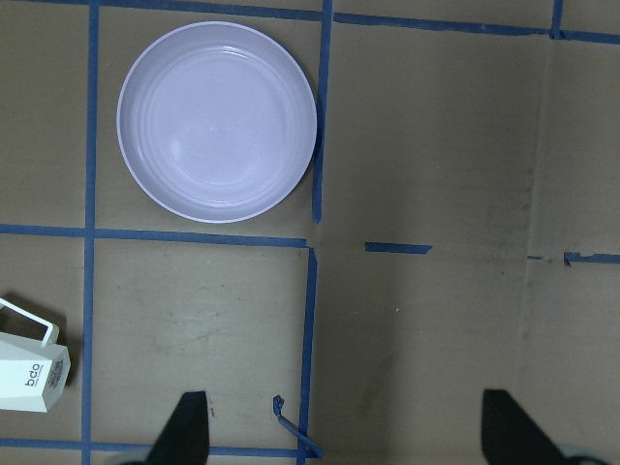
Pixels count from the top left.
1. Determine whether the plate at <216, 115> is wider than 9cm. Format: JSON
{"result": true}
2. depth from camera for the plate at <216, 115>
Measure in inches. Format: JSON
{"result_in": 17.8}
